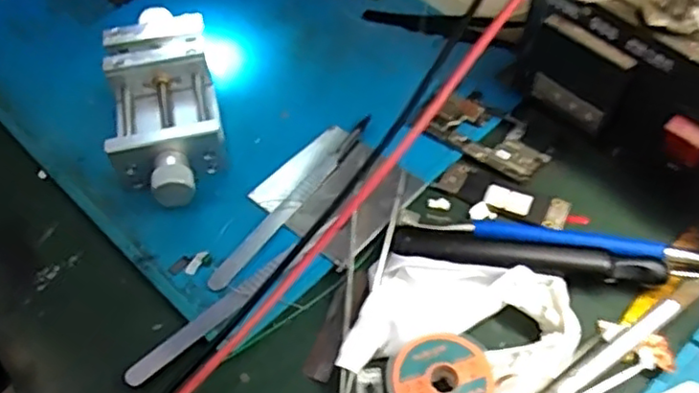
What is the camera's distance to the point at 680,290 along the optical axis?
29.0 centimetres

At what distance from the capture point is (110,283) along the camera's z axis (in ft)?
1.024

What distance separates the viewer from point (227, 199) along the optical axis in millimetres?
338

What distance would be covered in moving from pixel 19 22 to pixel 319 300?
299mm

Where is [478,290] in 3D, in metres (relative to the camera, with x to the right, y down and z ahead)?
(0.058, 0.043, 0.294)

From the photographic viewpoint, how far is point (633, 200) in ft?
1.139

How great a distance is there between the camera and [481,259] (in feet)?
0.981

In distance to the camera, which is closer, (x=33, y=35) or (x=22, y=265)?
(x=22, y=265)

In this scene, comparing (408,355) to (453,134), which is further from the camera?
(453,134)

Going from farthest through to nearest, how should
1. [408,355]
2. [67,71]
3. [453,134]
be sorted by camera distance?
[67,71] → [453,134] → [408,355]

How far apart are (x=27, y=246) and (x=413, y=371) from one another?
204mm

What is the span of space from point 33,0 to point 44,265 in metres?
0.224

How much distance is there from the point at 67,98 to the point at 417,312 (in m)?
0.256

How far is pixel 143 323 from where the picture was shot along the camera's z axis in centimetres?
29.7

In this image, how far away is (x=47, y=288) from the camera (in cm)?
31.4

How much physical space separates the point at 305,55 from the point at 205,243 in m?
0.142

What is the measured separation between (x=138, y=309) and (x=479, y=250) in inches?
6.33

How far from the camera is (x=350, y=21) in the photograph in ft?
1.366

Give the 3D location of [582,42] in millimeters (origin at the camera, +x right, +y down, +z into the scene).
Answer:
(109, -72, 303)

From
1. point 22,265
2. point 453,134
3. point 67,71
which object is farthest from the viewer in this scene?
point 67,71

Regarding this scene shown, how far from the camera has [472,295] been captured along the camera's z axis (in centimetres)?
29.3

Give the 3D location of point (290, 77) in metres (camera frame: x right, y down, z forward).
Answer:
(-0.035, -0.071, 0.387)

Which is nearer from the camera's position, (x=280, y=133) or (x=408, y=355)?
(x=408, y=355)
